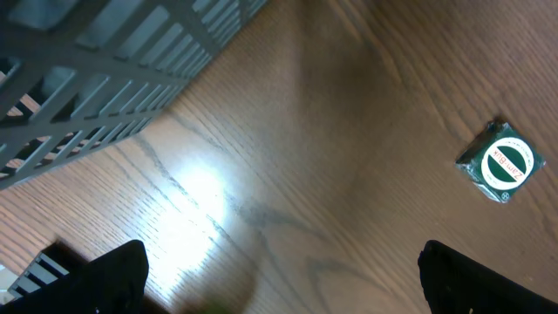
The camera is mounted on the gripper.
Quick one: fingertip distance to the small dark green box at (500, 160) (cm)? Roughly is fine.

31 centimetres.

